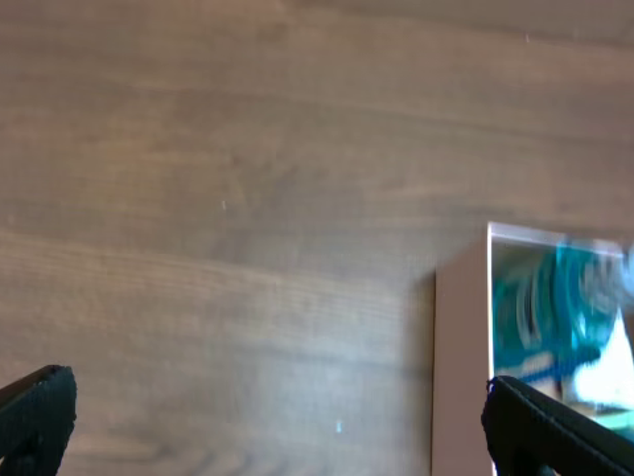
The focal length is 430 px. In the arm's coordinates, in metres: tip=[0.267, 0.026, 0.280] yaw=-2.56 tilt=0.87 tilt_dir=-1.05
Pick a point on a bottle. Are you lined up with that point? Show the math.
Bottle: at (562, 296)
Spot straight below the gripper: (252, 415)
Offset right in the image ≈ 0.201 m
Offset up in the image ≈ 0.071 m
Image right, in the arm's axes = (cos(yaw), sin(yaw)) = (cos(-2.56), sin(-2.56)) = (-0.836, -0.549)
Image up, in the arm's axes = (-sin(yaw), cos(yaw)) = (0.549, -0.836)
Move = offset right × image right + offset up × image up = 0.201 × (-0.836, -0.549) + 0.071 × (0.549, -0.836) = (-0.129, -0.170) m
Goal = tip + move = (0.267, 0.026) + (-0.129, -0.170) = (0.138, -0.144) m
Length of the move = √((-0.129)² + (-0.170)²) = 0.213 m
Lined up (within 0.02 m)? 0.213 ≥ 0.02, so no
